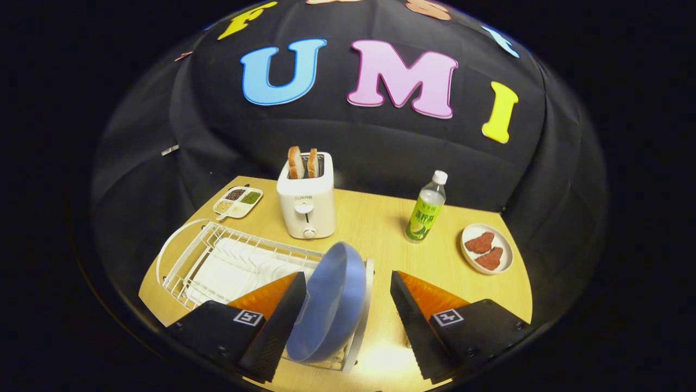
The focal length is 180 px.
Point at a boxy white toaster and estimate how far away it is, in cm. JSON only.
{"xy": [306, 198], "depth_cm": 32.9}
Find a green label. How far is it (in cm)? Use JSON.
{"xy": [427, 209], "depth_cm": 35.7}
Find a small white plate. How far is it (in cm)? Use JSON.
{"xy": [487, 249], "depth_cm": 38.5}
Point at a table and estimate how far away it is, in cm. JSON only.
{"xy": [374, 218], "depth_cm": 50.3}
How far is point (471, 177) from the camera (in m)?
0.593
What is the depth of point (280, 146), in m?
0.562
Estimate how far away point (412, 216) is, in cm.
40.6
